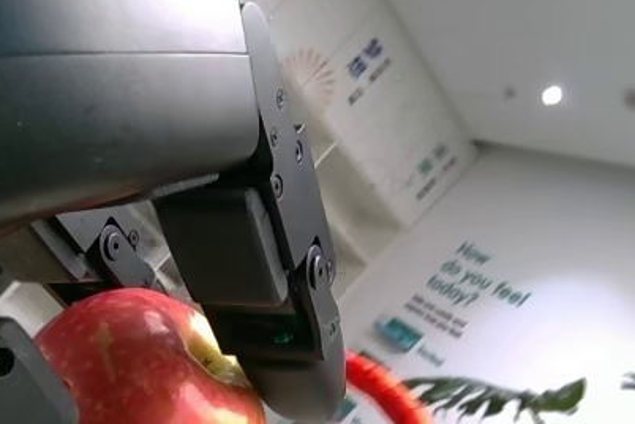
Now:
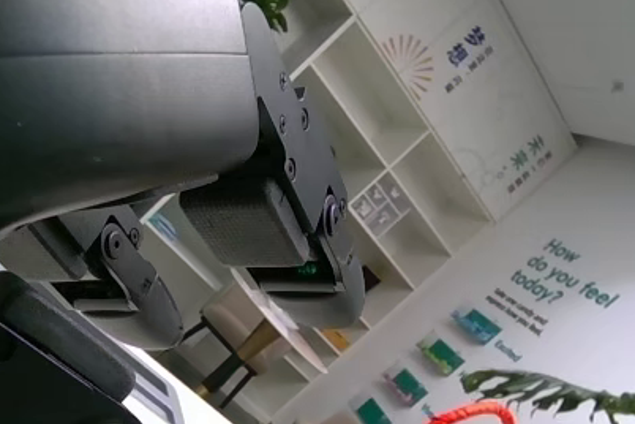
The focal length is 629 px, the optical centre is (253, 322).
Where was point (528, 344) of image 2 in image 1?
[449, 348]
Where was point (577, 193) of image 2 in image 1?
[482, 197]
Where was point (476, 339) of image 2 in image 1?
[399, 347]
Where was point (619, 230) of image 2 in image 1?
[525, 230]
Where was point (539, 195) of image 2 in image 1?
[447, 201]
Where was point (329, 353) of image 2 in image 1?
hidden
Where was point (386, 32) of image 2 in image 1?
[286, 47]
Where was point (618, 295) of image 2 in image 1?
[530, 293]
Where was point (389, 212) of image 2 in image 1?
hidden
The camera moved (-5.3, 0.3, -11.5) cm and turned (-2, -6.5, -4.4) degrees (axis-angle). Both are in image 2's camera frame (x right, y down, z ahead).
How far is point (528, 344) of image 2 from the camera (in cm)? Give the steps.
Match in image 1: (449, 348)
Lens distortion: small
Corrected for the turn = (449, 348) rotated by (2, 6.5, 4.4) degrees = (528, 345)
Shift in y = 345 - 344 = 1 px, too small to triangulate
Depth by eye: about 344.6 cm
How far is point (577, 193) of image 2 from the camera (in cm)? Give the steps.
Match in image 1: (482, 197)
Lens distortion: small
Corrected for the turn = (482, 197) rotated by (2, 6.5, 4.4) degrees = (579, 189)
Shift in y = 189 - 193 = -4 px, too small to triangulate
Depth by eye: about 382.1 cm
